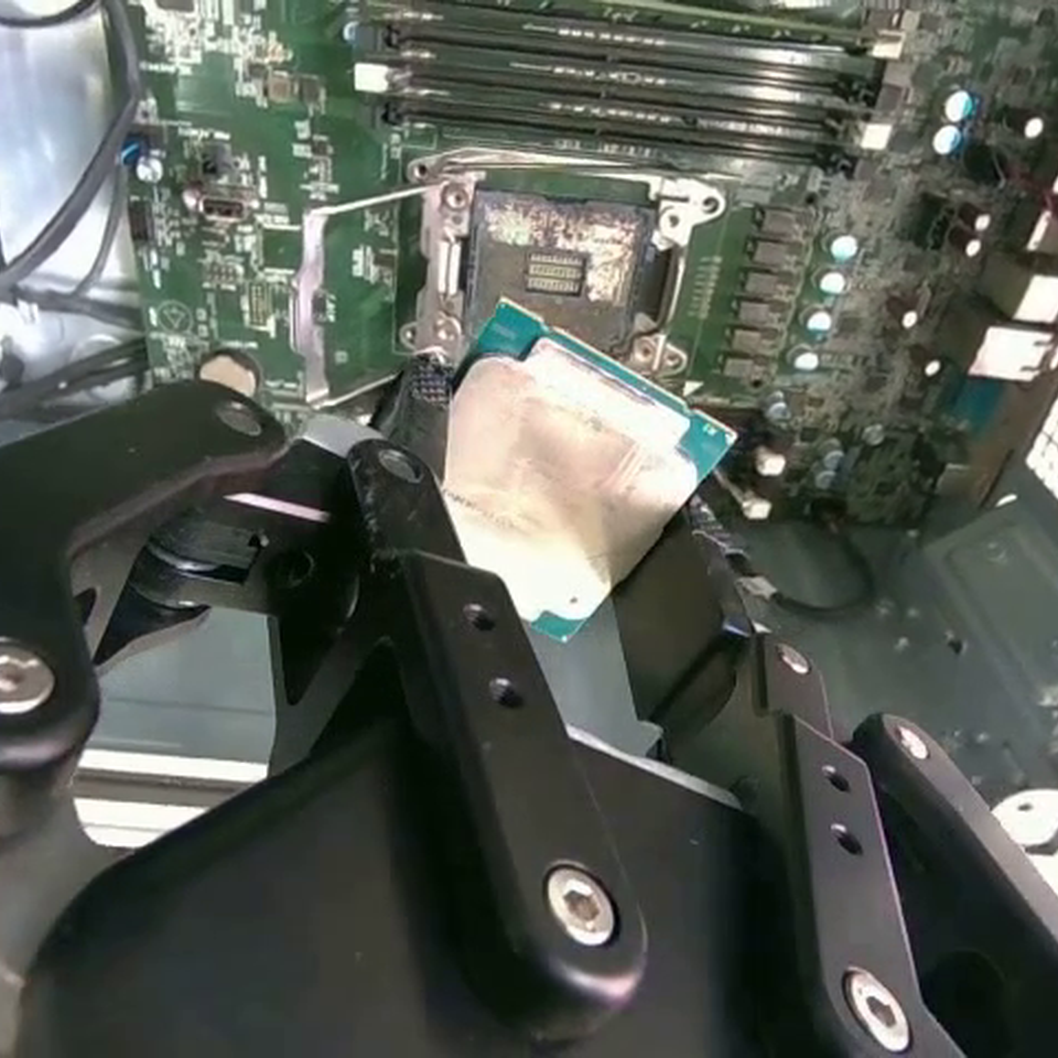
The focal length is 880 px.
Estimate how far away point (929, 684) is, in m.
0.282
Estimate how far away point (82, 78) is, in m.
0.277
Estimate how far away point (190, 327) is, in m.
0.312
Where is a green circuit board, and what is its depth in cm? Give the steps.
Pixel: (292, 111)
Edges: (139, 261), (979, 261)
Size in the image = 979 - 139 = 840 px
Real size ≈ 28.3 cm
Depth = focal length * real size / size in the image = 880 * 28.3 / 840 = 29.6 cm
